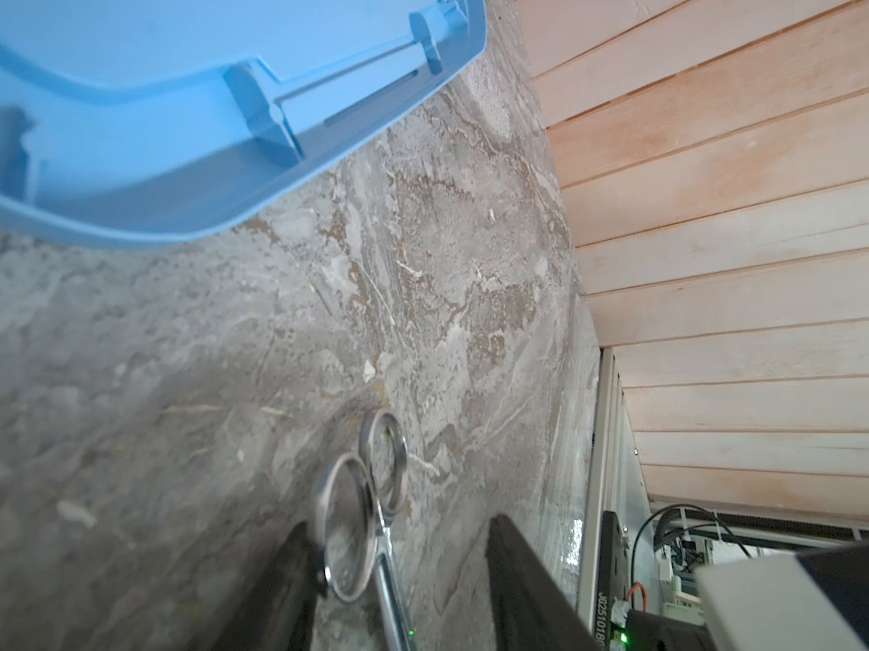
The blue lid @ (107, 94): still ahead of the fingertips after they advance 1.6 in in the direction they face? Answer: nope
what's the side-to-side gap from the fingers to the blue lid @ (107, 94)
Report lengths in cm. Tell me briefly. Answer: The off-center distance of the blue lid @ (107, 94) from the gripper centerline is 5.2 cm left.
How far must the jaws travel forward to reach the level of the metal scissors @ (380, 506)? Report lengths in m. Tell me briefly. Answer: The approach-axis offset between the TCP and the metal scissors @ (380, 506) is 0.022 m.
